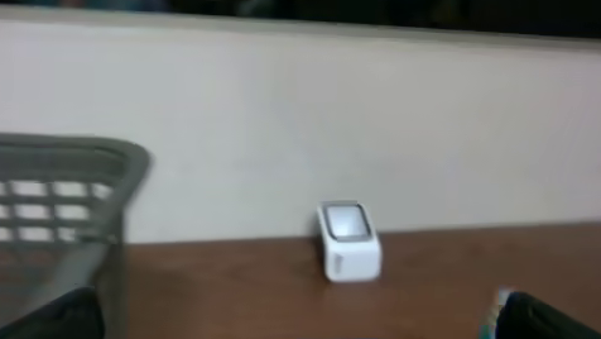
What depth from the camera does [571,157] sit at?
0.844 m

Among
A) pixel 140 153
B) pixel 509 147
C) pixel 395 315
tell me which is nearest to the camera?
pixel 140 153

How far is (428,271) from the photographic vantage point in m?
0.698

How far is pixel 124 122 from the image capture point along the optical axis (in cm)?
64.1

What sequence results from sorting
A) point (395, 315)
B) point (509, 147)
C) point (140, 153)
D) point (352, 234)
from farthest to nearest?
point (509, 147), point (352, 234), point (395, 315), point (140, 153)

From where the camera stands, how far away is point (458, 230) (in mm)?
832

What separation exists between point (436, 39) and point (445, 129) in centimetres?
16.3

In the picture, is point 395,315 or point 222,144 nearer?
point 395,315

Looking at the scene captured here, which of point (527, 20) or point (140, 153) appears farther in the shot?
point (527, 20)

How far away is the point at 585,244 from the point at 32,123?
1020 millimetres

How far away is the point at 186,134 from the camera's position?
0.668m

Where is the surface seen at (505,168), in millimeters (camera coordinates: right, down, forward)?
(413, -1, 821)

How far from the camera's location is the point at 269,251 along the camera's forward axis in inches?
28.48

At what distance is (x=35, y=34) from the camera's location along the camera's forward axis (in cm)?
57.7

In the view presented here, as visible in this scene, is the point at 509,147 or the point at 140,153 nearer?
the point at 140,153

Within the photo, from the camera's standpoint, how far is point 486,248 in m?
0.777

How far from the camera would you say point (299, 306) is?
59.6cm

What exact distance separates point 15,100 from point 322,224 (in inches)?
19.70

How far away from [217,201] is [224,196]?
15 mm

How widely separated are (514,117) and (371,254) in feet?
1.323

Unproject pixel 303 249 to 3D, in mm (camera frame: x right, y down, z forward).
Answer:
(6, 144, 735)

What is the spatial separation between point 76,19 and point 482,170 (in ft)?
2.475

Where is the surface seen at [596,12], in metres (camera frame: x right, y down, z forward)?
(0.586, -0.311, 0.803)
